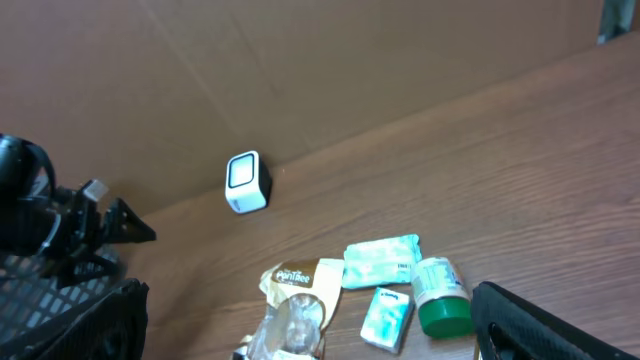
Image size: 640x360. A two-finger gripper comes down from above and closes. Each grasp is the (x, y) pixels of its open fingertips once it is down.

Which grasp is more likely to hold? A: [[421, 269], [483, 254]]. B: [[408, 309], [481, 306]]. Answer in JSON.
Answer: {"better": "B", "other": "finger_hits_object"}

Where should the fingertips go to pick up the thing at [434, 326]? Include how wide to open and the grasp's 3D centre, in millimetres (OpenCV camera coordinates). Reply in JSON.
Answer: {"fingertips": [[408, 303], [475, 290]], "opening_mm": 85, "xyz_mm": [160, 153, 417]}

